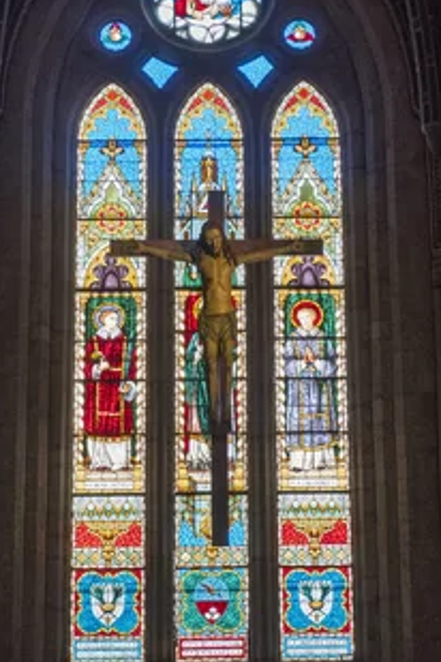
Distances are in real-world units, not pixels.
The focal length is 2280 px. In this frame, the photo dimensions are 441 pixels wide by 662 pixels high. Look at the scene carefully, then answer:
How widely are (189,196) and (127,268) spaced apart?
3.27 ft

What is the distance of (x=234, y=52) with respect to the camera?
77.8ft

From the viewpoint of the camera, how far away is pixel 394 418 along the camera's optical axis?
71.8ft

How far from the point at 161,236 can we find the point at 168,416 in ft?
6.23

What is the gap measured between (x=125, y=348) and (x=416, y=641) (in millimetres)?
4124

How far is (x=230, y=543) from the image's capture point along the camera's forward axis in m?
21.8

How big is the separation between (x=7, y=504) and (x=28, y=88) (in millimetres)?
4391

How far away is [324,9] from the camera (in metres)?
23.7

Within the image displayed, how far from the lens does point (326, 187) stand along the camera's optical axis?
23092 mm

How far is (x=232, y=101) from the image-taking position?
23493 mm

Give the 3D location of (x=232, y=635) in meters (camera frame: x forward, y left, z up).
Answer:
(21.56, -0.11, -2.86)

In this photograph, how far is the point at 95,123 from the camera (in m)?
23.4

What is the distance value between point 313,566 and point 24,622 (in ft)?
9.15

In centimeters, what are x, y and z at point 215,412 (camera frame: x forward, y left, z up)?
(2181, 5, -78)

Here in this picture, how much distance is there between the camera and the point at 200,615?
21.6 metres

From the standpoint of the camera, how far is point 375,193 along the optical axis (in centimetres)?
2277

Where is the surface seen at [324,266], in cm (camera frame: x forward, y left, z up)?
(2283, -104, 64)

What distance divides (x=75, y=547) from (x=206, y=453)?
1.56 meters
